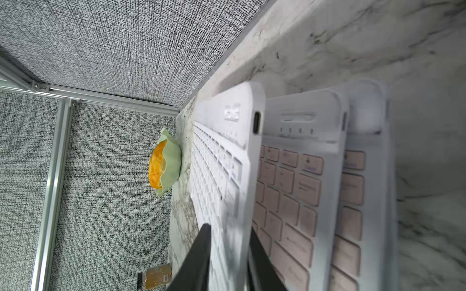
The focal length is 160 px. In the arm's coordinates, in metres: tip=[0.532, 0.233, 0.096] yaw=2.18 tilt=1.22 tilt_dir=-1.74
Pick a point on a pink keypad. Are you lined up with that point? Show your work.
Pink keypad: pixel (285, 175)
Spot straight below the gripper: (286, 226)
Error right in the picture ≈ 0.005 m
Error up in the picture ≈ 0.033 m
Picture right, in the arm's axes = (cos(yaw), sin(yaw)) = (cos(2.18), sin(2.18)) = (-0.572, 0.820)
Picture up, in the arm's axes = (-sin(yaw), cos(yaw)) = (-0.820, -0.572)
Move = error right × picture right + error up × picture up = 0.005 × (-0.572, 0.820) + 0.033 × (-0.820, -0.572) = (-0.030, -0.015) m
Target = tip + move = (0.532, 0.233) + (-0.030, -0.015) = (0.502, 0.218) m
Distance to move = √((-0.030)² + (-0.015)²) = 0.034 m
Lined up (within 0.02 m)? 0.034 ≥ 0.02, so no
